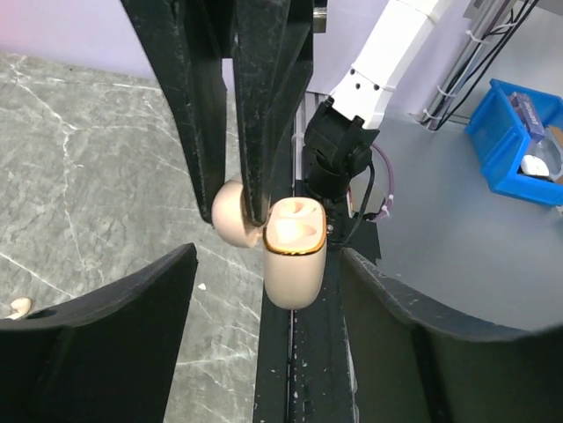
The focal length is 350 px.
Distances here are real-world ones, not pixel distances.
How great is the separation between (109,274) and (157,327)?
33.6 cm

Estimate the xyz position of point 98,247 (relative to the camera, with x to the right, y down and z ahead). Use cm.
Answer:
(-22.2, 4.1, 41.7)

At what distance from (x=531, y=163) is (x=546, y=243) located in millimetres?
150

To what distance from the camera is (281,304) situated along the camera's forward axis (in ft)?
0.413

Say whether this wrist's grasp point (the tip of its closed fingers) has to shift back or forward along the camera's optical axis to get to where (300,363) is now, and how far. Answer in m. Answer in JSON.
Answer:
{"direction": "forward", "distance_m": 0.223}

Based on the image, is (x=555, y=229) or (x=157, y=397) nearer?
(x=157, y=397)

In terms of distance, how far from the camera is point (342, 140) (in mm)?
423

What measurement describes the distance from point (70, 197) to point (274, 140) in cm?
42.0

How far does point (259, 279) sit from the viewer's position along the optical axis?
43.0 cm

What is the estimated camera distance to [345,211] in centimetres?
52.0

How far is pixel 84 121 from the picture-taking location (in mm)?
555

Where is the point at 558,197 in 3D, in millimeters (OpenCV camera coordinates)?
(506, -29, 620)

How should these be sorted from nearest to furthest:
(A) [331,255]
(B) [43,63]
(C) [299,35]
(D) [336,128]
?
(C) [299,35], (D) [336,128], (A) [331,255], (B) [43,63]

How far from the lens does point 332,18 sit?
2.029ft

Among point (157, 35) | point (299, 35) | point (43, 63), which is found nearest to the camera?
point (157, 35)

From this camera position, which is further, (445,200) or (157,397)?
(445,200)

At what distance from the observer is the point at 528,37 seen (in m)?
0.636

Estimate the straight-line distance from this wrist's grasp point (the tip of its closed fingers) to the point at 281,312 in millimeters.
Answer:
280

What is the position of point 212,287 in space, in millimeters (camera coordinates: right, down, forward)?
(-81, 88, 411)

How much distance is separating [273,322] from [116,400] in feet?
1.092

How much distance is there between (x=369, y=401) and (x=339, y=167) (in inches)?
14.96

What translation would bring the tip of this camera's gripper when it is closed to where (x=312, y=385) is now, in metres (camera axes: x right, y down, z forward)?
(0.040, 0.162, 0.210)

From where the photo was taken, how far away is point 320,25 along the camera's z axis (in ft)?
0.497

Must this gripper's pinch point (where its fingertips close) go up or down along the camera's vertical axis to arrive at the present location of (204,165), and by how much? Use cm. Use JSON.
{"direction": "up", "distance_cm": 3.5}

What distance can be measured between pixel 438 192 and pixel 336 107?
29.2 centimetres

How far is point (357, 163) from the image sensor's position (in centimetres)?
44.0

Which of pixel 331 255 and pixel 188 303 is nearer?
pixel 188 303
